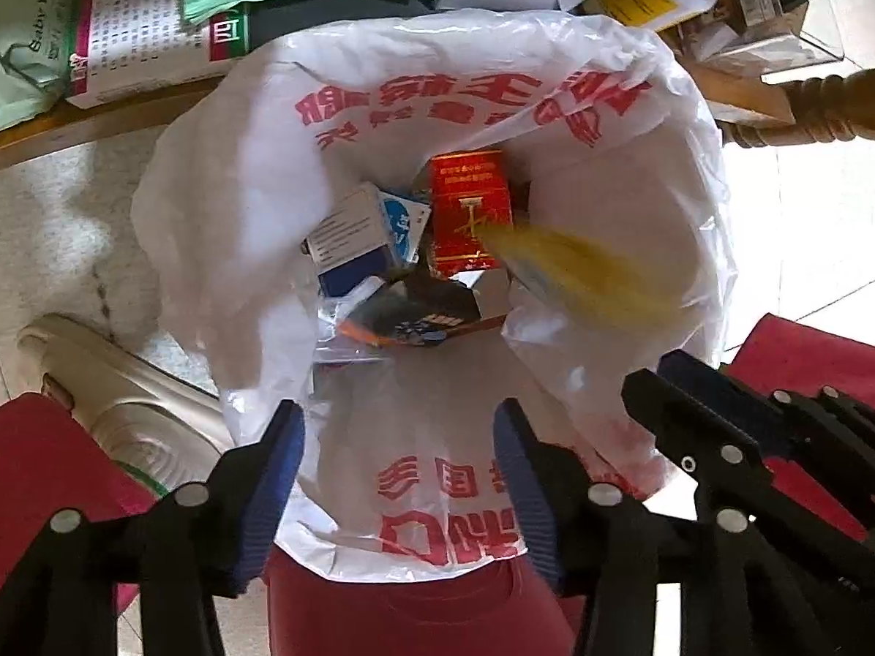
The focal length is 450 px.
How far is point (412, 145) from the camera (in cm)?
28.0
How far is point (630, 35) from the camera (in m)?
0.144
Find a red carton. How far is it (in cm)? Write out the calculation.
Pixel: (467, 184)
Edges: (432, 213), (511, 213)
Size in pixels = 511 - 432 = 79 px
Actual size ≈ 5.6 cm
Depth = focal length · actual size / size in pixels = 450 · 5.6 / 79 = 31.9 cm
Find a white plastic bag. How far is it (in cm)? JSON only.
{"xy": [593, 115], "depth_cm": 20.9}
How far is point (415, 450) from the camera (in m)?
0.241
